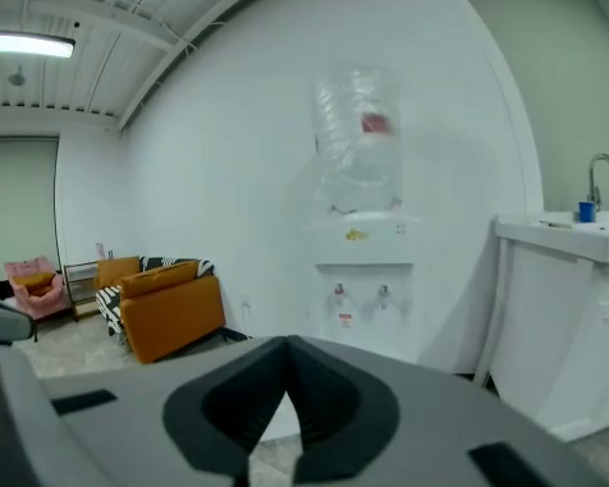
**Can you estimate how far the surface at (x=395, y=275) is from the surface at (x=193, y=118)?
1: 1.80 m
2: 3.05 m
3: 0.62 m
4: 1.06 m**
1: 1.80 m

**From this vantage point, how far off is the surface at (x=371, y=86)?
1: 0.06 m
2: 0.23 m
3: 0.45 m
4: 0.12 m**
3: 0.45 m

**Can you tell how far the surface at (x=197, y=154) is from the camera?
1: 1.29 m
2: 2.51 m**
1: 1.29 m

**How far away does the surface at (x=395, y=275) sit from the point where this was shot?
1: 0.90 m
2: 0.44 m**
2: 0.44 m

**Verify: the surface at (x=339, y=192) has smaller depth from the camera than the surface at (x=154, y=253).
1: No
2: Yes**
2: Yes

